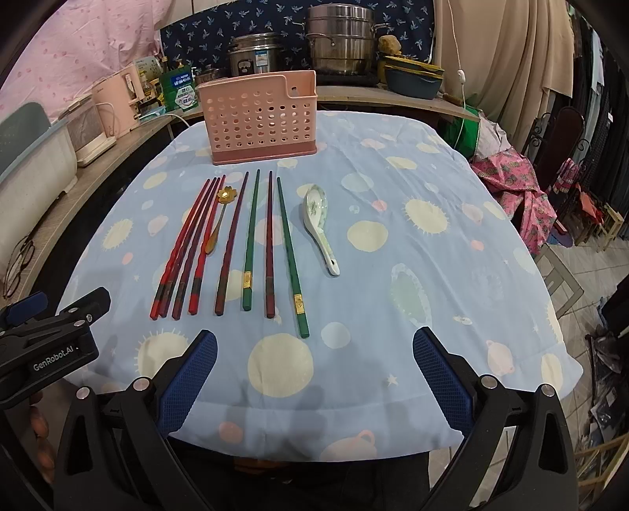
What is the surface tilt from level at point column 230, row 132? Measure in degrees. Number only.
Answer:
89
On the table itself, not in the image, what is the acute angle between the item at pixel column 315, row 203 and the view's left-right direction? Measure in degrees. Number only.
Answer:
85
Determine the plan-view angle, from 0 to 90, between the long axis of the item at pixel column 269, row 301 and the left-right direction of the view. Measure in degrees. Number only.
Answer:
83
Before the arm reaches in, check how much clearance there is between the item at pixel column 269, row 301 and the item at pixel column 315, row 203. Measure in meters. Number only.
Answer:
0.035
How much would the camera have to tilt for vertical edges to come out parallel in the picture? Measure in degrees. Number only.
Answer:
50
